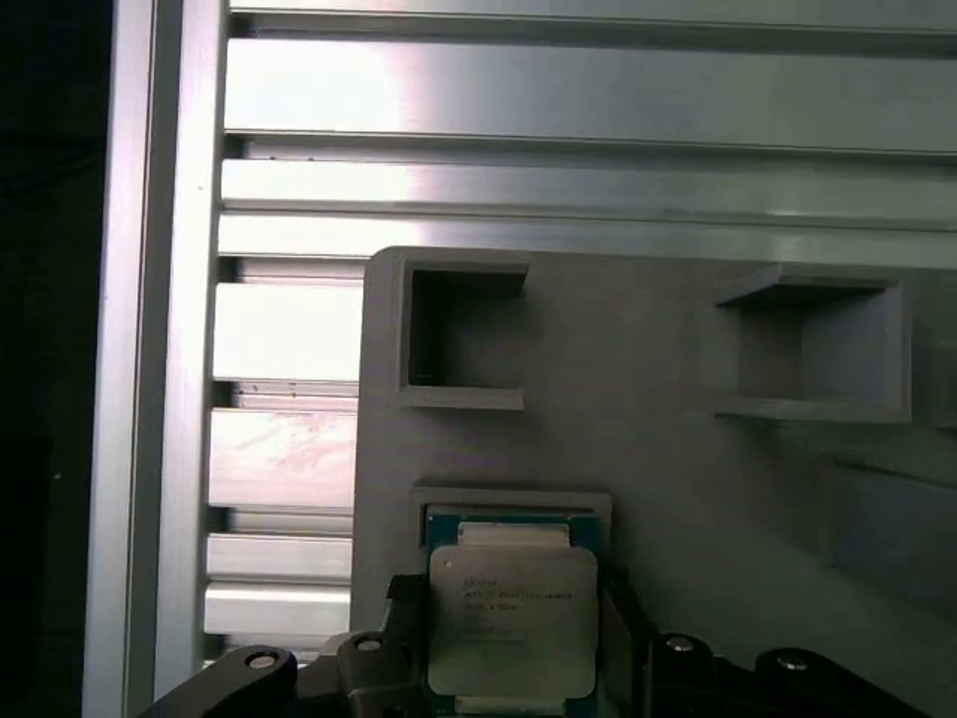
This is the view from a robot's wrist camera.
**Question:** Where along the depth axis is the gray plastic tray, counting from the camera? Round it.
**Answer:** about 18 cm

